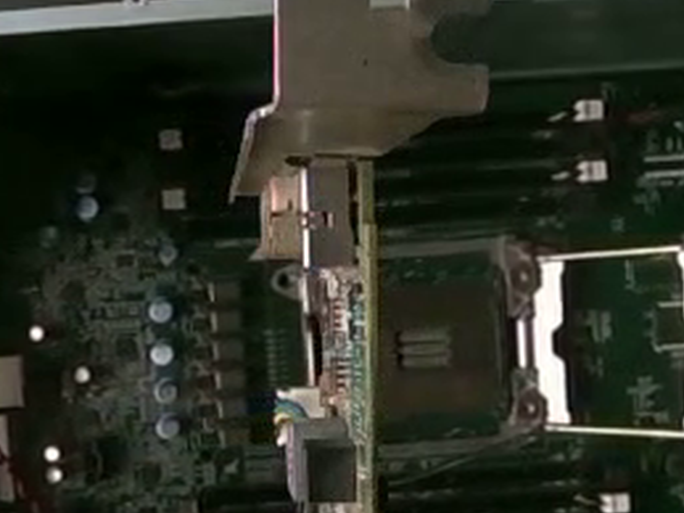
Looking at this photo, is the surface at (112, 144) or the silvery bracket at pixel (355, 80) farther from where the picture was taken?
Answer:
Looks like the surface at (112, 144).
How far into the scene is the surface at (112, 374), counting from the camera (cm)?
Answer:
That's 36.5 cm.
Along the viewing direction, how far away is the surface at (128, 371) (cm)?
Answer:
36.5 cm or so.
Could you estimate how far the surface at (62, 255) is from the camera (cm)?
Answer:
I'd say 36.5 cm.
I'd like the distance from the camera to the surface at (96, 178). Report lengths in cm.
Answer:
Its depth is about 36.1 cm.
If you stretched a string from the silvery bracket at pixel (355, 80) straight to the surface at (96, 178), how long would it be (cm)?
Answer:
It's about 25.1 cm.
